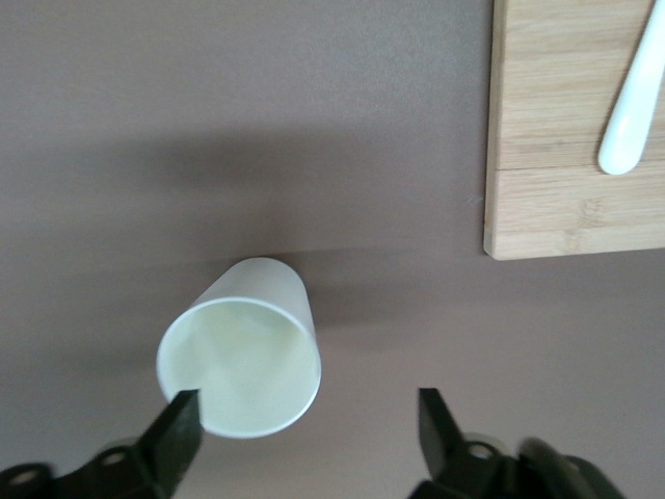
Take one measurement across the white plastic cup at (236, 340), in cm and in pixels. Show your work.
Actual size ~ 7.5 cm
Edges: (196, 300), (305, 409)
Size in the image = sqrt((305 - 196)**2 + (409 - 300)**2) = 154 px
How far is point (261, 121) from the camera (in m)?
0.225
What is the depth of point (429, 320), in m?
0.270
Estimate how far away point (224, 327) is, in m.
0.248
